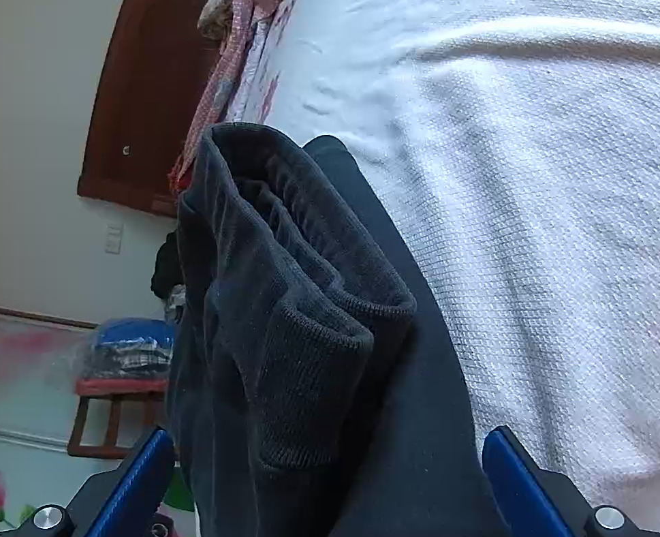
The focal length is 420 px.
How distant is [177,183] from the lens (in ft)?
5.08

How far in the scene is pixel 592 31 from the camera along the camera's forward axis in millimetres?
90

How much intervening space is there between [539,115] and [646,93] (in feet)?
0.12

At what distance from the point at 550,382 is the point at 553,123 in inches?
2.86

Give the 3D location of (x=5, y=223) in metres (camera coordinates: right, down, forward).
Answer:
(-1.841, -0.320, 1.871)

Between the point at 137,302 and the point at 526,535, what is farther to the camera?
the point at 137,302

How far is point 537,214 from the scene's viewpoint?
0.349 feet

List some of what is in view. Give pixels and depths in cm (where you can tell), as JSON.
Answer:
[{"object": "dark pants", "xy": [330, 409]}, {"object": "white bedsheet", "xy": [637, 171], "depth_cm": 8.0}]

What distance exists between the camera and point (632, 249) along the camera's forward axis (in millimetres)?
81

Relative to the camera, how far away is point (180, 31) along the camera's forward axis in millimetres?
1723

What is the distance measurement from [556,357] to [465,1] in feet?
0.49

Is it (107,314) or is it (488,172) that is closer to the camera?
(488,172)

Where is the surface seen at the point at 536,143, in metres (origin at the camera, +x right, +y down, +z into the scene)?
(0.060, -0.038, 0.110)

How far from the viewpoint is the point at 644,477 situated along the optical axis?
73mm

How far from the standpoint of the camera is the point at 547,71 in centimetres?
10.6

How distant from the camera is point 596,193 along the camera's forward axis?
91 millimetres

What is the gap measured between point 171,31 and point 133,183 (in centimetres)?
80.4

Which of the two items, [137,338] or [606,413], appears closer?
[606,413]
